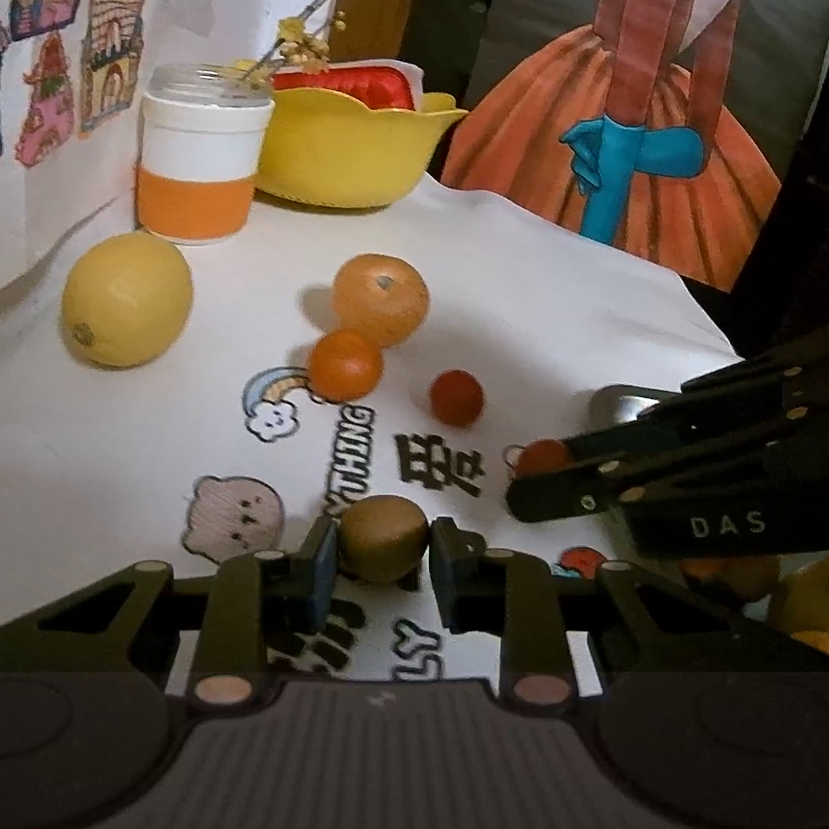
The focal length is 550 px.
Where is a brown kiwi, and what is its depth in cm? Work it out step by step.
Position in the image: (384, 536)
Edges: (383, 495), (383, 587)
Size in the image = 587 - 495 = 92 px
True size ≈ 2.7 cm
Distance from the camera = focal length · true size / size in the image = 550 · 2.7 / 92 = 16.1 cm
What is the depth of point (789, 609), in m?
0.16
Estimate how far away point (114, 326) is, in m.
0.19
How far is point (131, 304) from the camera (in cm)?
19.2
